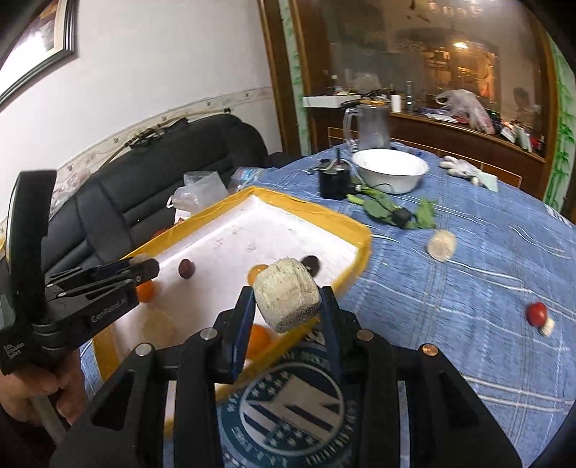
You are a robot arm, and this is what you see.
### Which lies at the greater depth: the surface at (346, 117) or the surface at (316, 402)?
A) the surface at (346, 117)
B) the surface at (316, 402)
A)

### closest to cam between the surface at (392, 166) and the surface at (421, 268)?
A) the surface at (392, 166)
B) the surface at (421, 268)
B)

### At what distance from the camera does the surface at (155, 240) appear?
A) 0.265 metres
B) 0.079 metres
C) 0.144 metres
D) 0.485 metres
A)

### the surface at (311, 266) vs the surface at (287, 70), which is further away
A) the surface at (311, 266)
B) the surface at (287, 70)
B)

